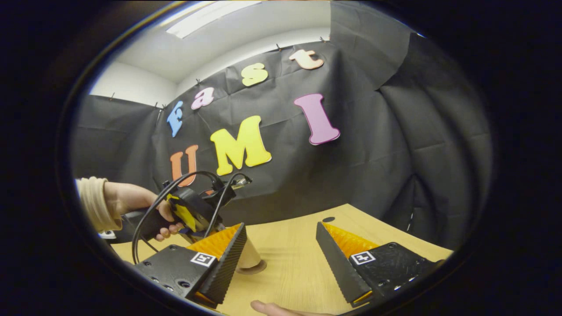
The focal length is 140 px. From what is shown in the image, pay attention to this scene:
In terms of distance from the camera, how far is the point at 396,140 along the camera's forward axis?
499mm

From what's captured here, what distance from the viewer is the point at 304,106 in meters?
0.64

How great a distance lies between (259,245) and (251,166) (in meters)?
0.45

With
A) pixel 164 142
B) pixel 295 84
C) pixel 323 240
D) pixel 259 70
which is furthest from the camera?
pixel 164 142

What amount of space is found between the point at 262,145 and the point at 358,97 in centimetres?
57.9

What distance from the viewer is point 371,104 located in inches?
21.60

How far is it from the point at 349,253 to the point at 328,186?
1.879ft

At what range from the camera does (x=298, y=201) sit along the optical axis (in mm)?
650

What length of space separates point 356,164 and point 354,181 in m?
0.09

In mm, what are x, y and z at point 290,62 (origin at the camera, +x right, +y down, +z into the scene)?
(59, -814, 777)

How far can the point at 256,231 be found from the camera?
55.0 centimetres

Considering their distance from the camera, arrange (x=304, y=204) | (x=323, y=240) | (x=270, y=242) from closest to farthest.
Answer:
(x=323, y=240) < (x=270, y=242) < (x=304, y=204)

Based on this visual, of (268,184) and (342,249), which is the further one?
(268,184)

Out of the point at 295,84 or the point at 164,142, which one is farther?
the point at 164,142

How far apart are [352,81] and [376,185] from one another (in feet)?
2.06

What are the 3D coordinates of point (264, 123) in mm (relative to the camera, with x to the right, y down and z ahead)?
(-96, -231, 735)

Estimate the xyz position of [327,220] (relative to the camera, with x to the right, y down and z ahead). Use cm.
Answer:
(17.7, 26.3, 49.2)

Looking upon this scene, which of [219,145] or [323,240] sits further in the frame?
[219,145]

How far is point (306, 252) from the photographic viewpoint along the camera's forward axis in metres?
0.30

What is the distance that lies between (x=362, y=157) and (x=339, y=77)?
1.700 feet

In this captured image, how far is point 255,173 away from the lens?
71.2 cm

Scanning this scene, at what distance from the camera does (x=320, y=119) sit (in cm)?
61.8

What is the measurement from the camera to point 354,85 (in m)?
0.58
